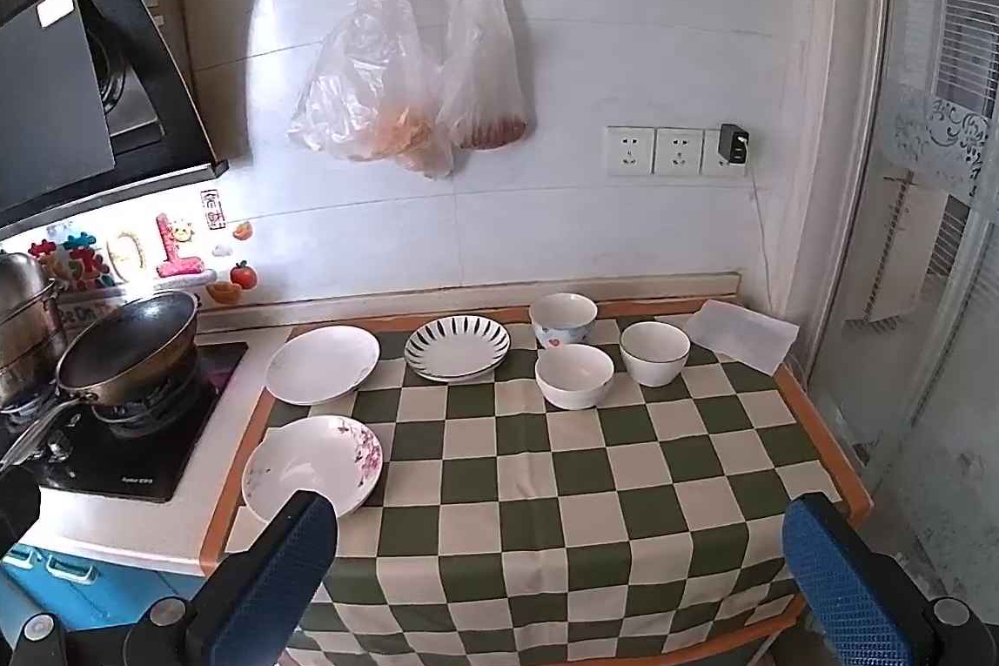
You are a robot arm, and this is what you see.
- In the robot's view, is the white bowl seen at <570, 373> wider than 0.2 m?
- no
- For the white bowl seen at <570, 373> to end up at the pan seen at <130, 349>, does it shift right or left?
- left
